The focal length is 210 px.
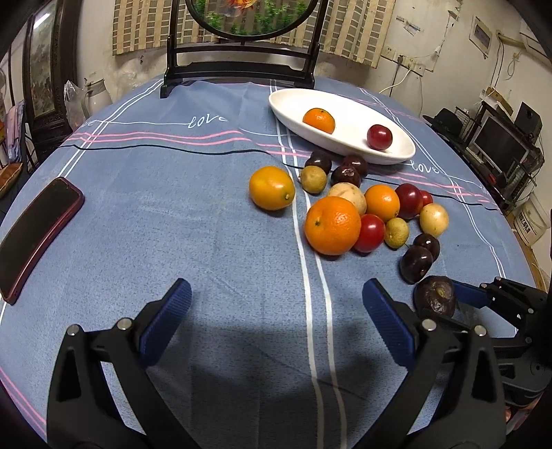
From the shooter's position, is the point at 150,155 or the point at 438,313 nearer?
the point at 438,313

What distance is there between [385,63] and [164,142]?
128.9cm

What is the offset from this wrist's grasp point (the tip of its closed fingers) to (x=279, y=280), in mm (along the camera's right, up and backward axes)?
(3, -7, -10)

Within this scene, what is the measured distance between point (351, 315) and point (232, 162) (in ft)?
0.607

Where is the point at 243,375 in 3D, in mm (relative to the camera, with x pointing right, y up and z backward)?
(-19, -89, -95)

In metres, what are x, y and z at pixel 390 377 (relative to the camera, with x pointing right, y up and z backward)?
(0.077, -0.108, -0.098)

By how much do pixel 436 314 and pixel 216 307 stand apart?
163mm

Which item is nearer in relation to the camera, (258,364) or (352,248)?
(258,364)

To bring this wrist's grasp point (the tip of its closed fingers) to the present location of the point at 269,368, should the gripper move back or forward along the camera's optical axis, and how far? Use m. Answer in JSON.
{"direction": "back", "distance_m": 0.030}

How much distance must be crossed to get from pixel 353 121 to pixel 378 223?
0.286 metres

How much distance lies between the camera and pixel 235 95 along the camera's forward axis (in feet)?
1.165

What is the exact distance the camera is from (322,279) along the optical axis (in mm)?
145

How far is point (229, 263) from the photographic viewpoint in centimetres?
14.5

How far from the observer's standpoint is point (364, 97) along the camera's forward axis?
50.6 cm

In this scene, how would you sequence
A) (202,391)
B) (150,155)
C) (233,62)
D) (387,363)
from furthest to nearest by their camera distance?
1. (233,62)
2. (150,155)
3. (387,363)
4. (202,391)

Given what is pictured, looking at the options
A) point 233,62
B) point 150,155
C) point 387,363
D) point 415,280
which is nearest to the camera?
point 387,363

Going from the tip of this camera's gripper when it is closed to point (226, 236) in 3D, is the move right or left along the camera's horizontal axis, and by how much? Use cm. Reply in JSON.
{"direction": "left", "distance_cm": 3.8}

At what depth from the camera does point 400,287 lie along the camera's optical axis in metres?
0.150

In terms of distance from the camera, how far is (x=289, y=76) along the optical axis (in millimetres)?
437

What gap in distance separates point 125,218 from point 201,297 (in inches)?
4.06

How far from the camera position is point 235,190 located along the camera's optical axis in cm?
19.5

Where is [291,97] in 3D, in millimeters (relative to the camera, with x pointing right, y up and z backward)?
(28, 226, -348)

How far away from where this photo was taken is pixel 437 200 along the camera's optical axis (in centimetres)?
24.6

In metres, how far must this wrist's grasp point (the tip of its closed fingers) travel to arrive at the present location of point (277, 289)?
0.014

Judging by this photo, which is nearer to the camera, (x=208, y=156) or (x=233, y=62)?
(x=208, y=156)

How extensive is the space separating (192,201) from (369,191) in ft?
0.543

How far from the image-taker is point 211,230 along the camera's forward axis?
0.526 feet
